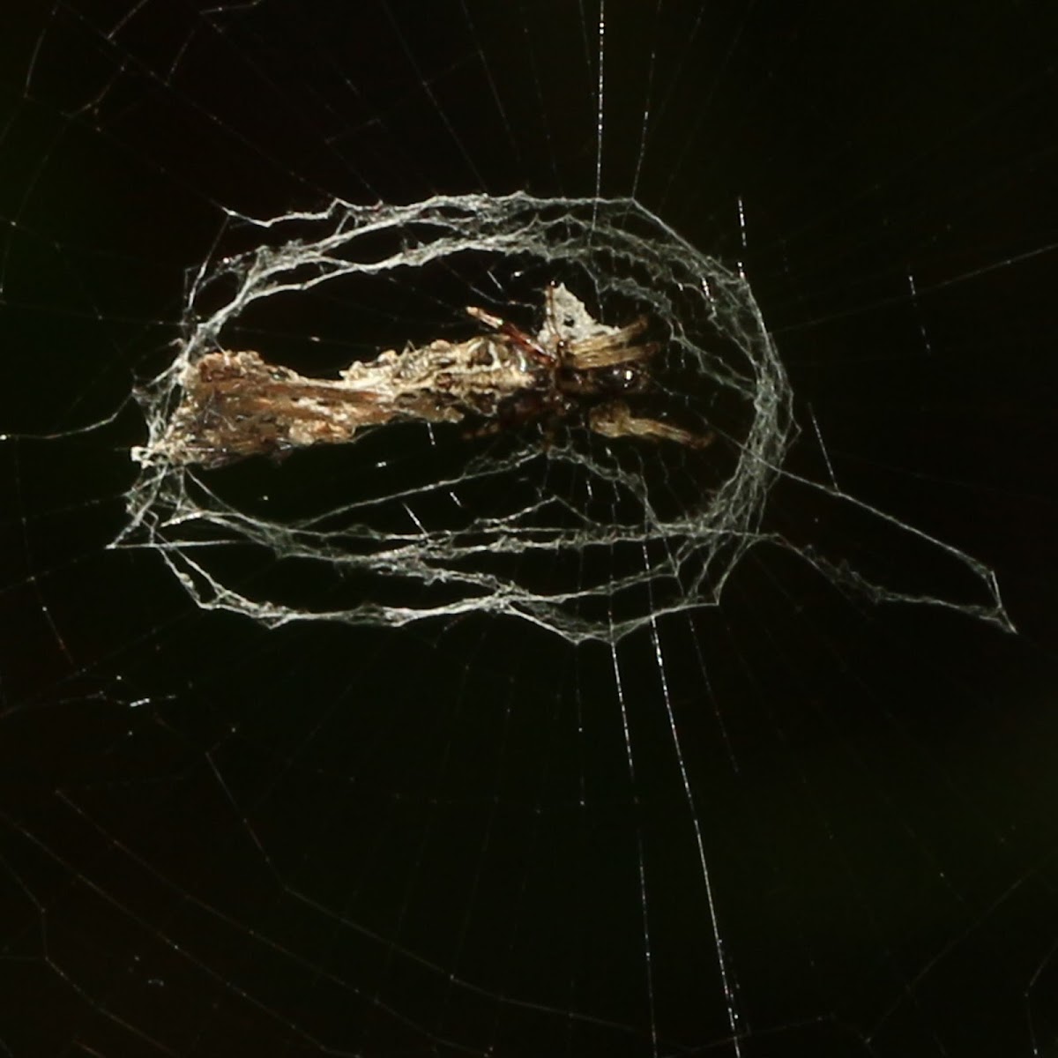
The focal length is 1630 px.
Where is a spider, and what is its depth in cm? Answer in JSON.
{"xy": [421, 390], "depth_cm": 5.3}
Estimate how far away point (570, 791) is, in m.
0.061
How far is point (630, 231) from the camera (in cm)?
5.6
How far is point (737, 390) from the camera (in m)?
0.059
